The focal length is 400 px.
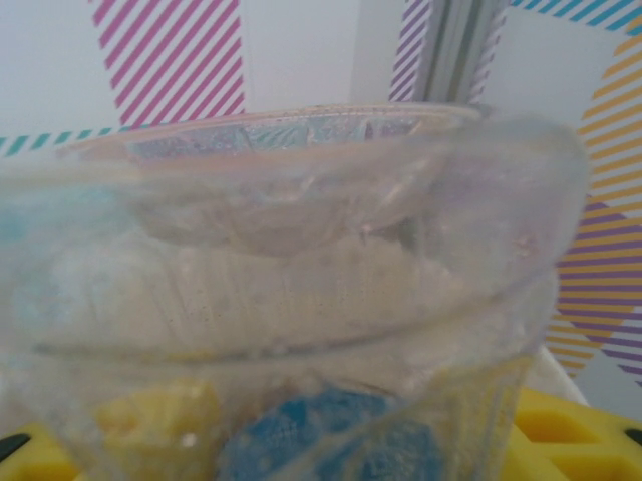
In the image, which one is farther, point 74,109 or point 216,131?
point 216,131

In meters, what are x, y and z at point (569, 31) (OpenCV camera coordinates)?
(0.158, -0.131, 0.243)

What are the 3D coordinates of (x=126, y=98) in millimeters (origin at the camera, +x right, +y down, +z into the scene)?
(-128, -97, 264)

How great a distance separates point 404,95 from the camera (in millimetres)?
343

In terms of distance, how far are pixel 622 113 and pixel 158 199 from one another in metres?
0.274

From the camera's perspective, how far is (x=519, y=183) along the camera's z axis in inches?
10.72

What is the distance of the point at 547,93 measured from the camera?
26.5 cm

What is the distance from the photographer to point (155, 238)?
22.2 centimetres

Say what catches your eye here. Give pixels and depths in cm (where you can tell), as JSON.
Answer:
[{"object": "corner post", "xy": [456, 50], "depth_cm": 30.1}, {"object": "clear bottle", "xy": [301, 301]}]

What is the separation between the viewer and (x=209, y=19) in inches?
9.98

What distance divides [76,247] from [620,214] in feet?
1.032

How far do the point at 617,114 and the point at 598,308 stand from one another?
124 mm

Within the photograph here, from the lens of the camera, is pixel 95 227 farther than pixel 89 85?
No

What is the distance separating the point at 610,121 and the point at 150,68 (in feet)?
0.946

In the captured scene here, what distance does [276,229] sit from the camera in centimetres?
23.6

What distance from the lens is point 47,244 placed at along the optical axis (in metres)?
0.209

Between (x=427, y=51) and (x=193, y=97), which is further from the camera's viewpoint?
(x=427, y=51)

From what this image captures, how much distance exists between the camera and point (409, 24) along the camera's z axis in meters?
0.306
